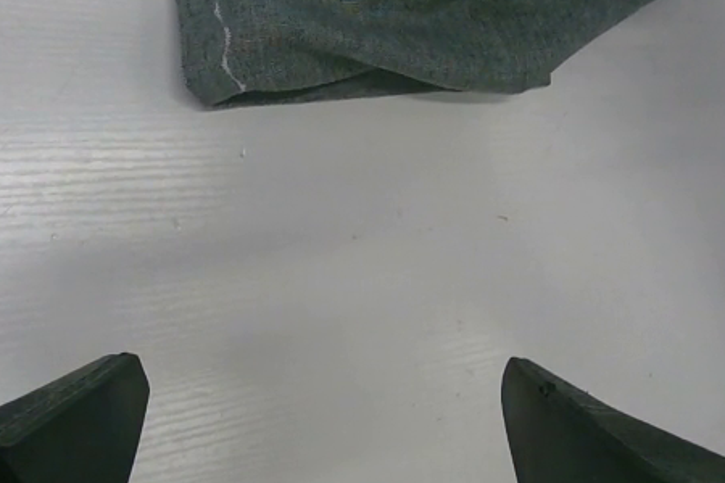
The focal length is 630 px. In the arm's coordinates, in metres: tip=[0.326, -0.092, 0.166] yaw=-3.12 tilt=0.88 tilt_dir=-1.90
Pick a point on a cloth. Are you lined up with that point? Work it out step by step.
Cloth: pixel (306, 2)
Where the gripper would land if it went straight down: (207, 306)
Offset right in the image ≈ 0.037 m
Offset up in the image ≈ 0.132 m
Image right, in the arm's axes = (cos(yaw), sin(yaw)) = (cos(-3.12), sin(-3.12)) = (-1.000, -0.022)
Image up, in the arm's axes = (-sin(yaw), cos(yaw)) = (0.022, -1.000)
Move = offset right × image right + offset up × image up = 0.037 × (-1.000, -0.022) + 0.132 × (0.022, -1.000) = (-0.034, -0.133) m
Target = tip + move = (0.326, -0.092) + (-0.034, -0.133) = (0.292, -0.225) m
Length of the move = √((-0.034)² + (-0.133)²) = 0.137 m
Lined up (within 0.02 m)? 0.137 ≥ 0.02, so no
